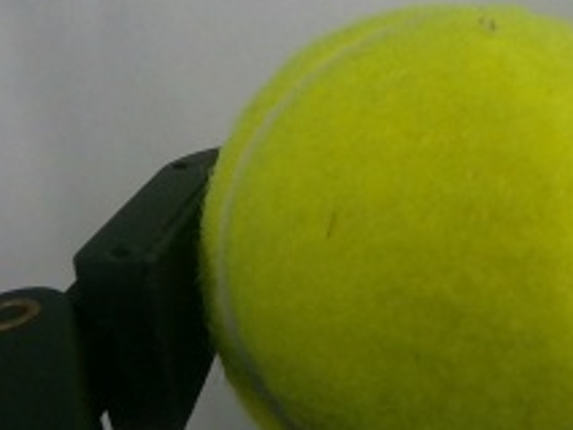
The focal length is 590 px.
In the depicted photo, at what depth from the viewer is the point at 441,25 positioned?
7.0cm

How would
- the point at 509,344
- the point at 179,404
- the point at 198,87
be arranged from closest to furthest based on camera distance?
the point at 509,344 < the point at 179,404 < the point at 198,87

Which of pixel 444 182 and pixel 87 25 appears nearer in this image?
pixel 444 182

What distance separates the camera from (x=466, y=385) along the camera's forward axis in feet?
0.201

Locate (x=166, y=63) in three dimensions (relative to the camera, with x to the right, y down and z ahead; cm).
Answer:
(-2.9, -3.8, 15.4)

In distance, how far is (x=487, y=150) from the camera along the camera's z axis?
0.062 meters

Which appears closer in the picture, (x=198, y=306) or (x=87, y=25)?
(x=198, y=306)

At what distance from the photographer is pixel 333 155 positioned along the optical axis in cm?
6.8

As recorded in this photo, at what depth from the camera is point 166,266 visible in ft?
0.251

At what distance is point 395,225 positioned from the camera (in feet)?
0.209

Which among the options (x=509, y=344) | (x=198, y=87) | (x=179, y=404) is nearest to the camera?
(x=509, y=344)

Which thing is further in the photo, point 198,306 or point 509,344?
point 198,306

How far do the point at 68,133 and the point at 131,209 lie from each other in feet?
0.260

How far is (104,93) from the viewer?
0.156 meters

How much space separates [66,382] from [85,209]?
9.2 centimetres

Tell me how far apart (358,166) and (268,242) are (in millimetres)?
14

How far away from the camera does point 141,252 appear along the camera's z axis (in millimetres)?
75

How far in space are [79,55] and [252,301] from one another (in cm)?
11.3

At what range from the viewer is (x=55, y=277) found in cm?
15.0

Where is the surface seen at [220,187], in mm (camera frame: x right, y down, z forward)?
(-8, -4, 78)

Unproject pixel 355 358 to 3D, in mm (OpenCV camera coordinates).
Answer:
(8, 16, 65)

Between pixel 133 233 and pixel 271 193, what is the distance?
0.020m

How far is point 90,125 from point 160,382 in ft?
0.307
